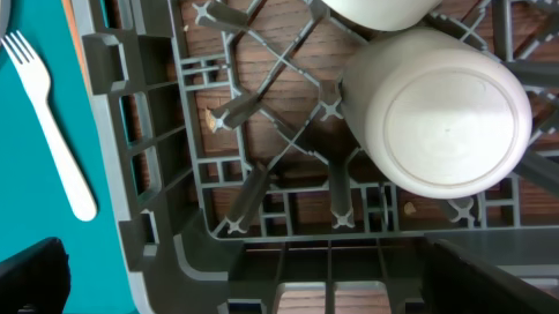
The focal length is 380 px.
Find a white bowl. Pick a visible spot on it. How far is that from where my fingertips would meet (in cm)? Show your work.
Where the fingertips would meet: pixel (244, 259), depth ≈ 9.5 cm
White bowl: pixel (437, 106), depth ≈ 13.3 cm
Forward = object depth - fingertip depth = 13.3 - 9.5 = 3.8 cm
Right of the fingertips ≈ 6.9 cm
Down from the fingertips ≈ -4.0 cm
Distance = √(forward² + right² + down²) = √(3.8² + 6.9² + (-4.0)²) = 8.8 cm
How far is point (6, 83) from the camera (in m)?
0.309
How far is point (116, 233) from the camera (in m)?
0.313
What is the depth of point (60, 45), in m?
0.291
